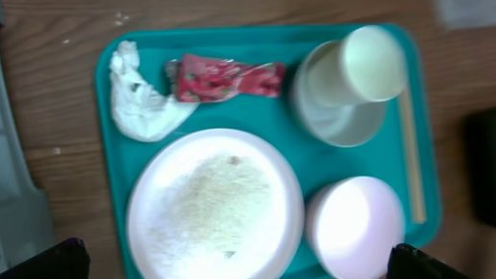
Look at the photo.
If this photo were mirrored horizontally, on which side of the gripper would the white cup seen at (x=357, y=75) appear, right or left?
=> left
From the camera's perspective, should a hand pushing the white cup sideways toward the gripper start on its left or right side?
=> right
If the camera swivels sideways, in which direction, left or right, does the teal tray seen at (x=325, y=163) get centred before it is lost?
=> right
